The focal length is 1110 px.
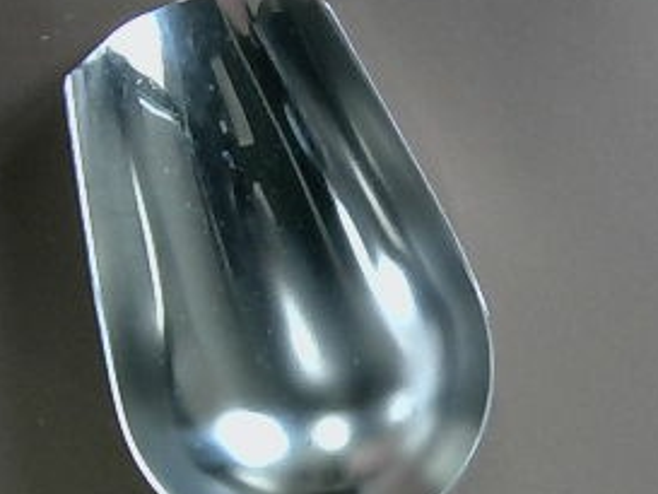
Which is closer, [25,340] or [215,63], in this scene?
[215,63]

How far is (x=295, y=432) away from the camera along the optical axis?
304 millimetres

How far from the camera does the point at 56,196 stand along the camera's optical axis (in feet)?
1.043

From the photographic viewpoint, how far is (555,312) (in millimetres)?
320

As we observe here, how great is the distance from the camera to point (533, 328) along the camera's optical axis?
1.052ft

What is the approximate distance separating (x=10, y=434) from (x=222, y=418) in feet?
0.237

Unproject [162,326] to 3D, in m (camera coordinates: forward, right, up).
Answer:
(0.293, -0.043, -0.021)

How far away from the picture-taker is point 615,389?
323 millimetres

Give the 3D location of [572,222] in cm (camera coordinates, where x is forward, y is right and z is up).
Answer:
(31.5, 6.9, 0.7)

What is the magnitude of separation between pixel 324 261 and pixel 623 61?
3.91 inches

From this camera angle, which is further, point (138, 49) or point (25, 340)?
point (25, 340)

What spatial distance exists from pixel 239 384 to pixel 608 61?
13.4 centimetres

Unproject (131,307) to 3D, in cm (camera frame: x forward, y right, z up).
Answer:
(29.1, -5.0, -1.6)

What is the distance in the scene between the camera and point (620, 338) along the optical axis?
1.051 feet

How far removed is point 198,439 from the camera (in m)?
0.294

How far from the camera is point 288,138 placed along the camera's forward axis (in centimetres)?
29.5

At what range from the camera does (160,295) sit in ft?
0.960

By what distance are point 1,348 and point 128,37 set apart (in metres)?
0.096

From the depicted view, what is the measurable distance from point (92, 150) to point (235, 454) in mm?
86

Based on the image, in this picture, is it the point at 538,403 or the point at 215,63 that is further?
the point at 538,403

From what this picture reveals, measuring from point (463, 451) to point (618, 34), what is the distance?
4.79 inches
